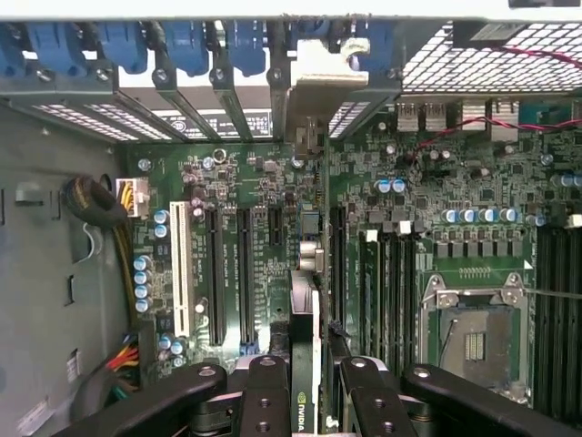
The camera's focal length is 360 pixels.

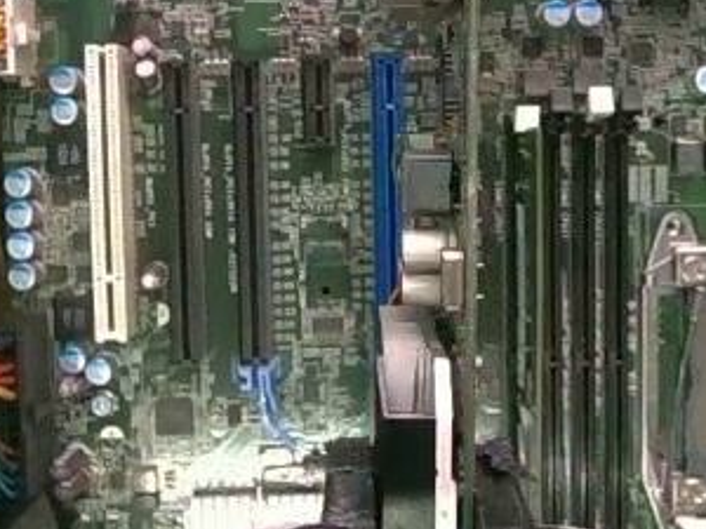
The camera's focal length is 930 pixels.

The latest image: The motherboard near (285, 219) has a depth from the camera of 28.3cm.
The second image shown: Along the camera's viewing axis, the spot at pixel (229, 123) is 27.9cm out.
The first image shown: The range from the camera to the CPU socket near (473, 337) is 24.8cm.
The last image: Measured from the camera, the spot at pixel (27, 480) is 26.9cm away.
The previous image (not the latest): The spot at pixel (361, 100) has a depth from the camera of 14.2cm.
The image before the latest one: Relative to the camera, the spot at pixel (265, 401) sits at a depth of 8.4cm.
